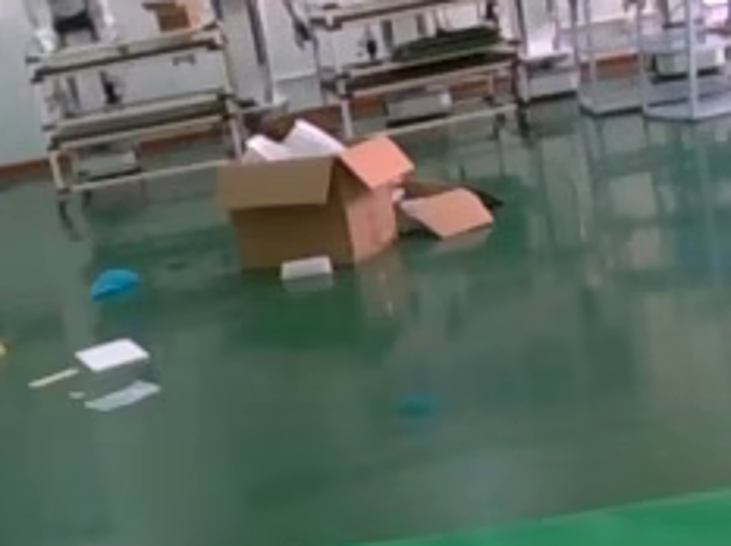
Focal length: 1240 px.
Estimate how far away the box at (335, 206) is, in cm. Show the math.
Actual span ≈ 59.0 cm
Edge pixels: (232, 226), (392, 195)
Apparent span = √((392 − 232)² + (226 − 195)²) = 163 px
Depth = focal length × actual span ÷ apparent span = 1240 × 59.0 ÷ 163 = 448.8 cm
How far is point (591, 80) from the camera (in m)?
6.873
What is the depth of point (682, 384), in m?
3.174
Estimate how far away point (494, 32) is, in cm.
678.9
